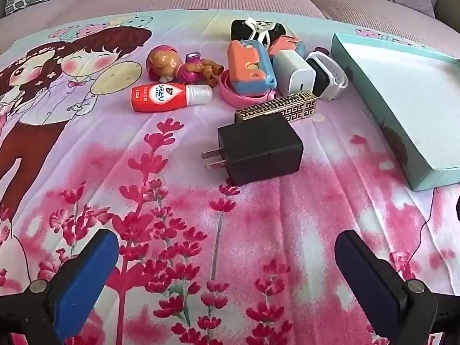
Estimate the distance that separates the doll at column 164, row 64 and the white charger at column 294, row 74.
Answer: Roughly 0.125 m.
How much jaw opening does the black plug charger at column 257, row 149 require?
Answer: Around 0.055 m across.
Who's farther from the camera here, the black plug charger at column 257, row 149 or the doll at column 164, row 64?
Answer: The doll, it's more distant.
